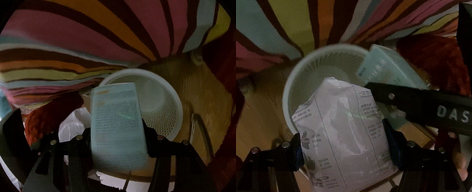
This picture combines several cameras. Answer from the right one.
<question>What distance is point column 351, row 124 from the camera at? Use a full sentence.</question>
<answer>From where the picture was taken, point column 351, row 124 is about 0.079 meters away.</answer>
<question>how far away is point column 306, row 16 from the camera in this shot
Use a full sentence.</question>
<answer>Point column 306, row 16 has a depth from the camera of 0.079 meters.</answer>
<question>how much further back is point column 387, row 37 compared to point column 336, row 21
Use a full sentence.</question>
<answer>The camera's distance to point column 387, row 37 is greater than its distance to point column 336, row 21 by 0.171 meters.</answer>
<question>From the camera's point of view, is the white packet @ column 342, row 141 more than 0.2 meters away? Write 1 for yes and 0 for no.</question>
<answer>0</answer>
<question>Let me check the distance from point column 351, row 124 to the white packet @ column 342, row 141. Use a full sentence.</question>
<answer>The white packet @ column 342, row 141 lies at a distance from point column 351, row 124 of about 0.013 meters.</answer>
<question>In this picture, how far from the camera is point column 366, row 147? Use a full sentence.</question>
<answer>Looking through the camera, point column 366, row 147 is about 0.077 meters away.</answer>
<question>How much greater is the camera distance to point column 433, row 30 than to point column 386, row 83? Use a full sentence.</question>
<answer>The front-to-back separation from point column 386, row 83 back to point column 433, row 30 is 0.072 meters.</answer>
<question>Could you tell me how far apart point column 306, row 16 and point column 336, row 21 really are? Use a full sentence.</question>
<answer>The actual distance between point column 306, row 16 and point column 336, row 21 is close to 0.041 meters.</answer>
